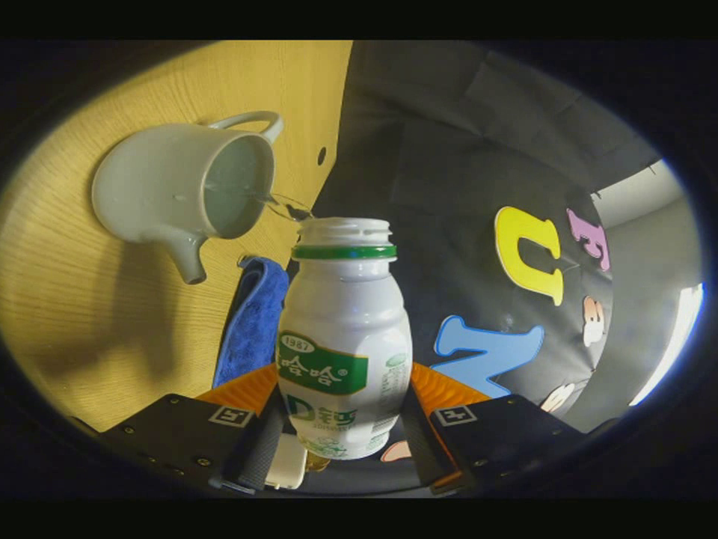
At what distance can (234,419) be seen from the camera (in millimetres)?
54

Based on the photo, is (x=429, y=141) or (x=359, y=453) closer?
(x=359, y=453)

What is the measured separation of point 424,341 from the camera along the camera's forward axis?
49.8 centimetres

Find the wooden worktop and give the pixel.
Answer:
(95, 314)

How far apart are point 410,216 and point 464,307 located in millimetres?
287

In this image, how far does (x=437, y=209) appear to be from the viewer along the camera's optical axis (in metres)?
0.537

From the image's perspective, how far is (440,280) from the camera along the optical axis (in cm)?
52.3

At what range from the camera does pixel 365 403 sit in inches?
3.17

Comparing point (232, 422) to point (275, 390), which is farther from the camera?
point (275, 390)

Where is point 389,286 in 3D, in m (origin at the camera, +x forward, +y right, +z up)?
(0.088, 0.012, -0.007)

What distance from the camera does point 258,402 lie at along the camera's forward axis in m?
0.076

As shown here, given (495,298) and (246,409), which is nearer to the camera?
(246,409)

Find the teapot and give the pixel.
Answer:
(178,195)

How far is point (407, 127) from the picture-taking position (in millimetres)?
514

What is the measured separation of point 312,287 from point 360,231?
0.096 ft

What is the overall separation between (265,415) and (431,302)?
19.26 inches

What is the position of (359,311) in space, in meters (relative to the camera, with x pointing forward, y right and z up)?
(0.078, 0.000, -0.016)

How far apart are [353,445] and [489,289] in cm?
55.8

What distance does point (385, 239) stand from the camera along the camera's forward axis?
91 millimetres
